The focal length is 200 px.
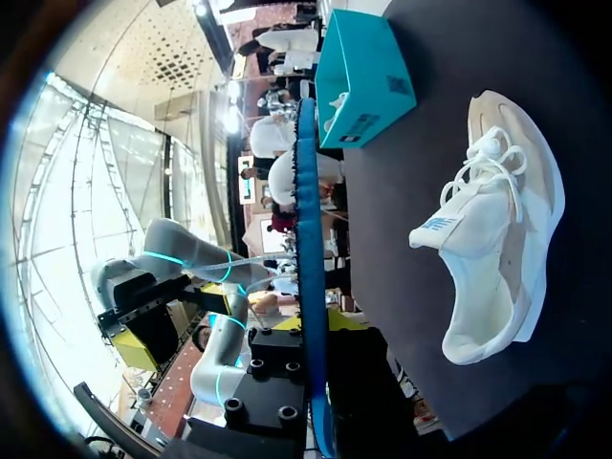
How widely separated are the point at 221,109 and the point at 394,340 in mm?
6778

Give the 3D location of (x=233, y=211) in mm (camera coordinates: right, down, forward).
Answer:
(-3020, -824, 6590)

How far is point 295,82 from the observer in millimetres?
3271

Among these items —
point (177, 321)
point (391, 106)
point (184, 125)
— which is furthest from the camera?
point (184, 125)

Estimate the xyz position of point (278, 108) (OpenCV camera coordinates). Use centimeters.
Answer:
(-91.2, -281.2, 376.8)

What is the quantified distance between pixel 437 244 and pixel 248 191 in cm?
689.7

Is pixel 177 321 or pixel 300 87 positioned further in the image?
pixel 177 321

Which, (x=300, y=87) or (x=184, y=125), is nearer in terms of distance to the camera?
(x=300, y=87)

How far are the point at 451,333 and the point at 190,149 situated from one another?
264.23 inches

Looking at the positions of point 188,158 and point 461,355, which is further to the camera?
point 188,158

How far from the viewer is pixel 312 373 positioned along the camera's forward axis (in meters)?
0.061

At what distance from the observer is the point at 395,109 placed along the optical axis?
333 millimetres

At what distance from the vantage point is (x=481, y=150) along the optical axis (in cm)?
12.1

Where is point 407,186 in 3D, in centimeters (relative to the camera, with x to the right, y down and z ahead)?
(19.2, -10.6, 40.2)

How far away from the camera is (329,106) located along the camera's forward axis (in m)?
0.616

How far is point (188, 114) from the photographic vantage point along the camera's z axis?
424.0cm

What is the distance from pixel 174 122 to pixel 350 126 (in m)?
6.515

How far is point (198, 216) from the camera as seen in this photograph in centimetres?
564.0

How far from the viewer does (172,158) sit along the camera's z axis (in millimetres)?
4370

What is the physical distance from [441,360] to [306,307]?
15.70 inches

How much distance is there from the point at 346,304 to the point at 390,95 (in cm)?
245.2

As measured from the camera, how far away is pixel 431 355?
1.056 feet

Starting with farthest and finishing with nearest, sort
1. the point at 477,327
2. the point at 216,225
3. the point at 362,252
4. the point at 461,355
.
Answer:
the point at 216,225 → the point at 362,252 → the point at 477,327 → the point at 461,355
